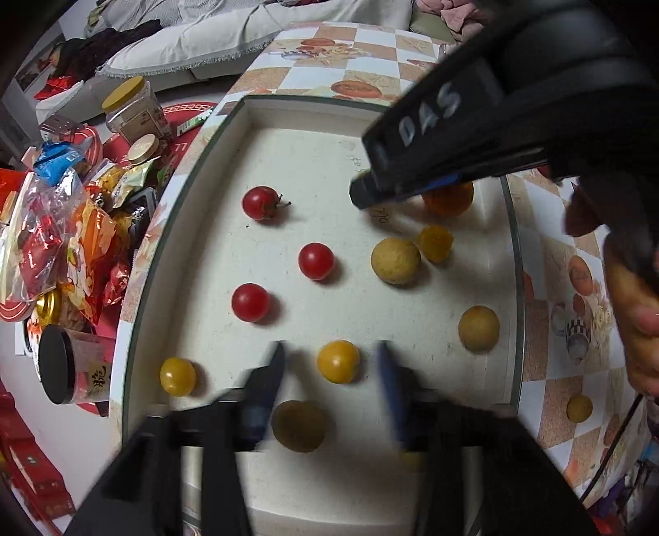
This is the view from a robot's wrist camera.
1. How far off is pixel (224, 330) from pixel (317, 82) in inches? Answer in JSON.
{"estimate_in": 10.3}
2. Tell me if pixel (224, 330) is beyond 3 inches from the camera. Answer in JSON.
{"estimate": true}
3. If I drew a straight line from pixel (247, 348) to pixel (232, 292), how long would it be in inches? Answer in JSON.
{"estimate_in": 1.3}
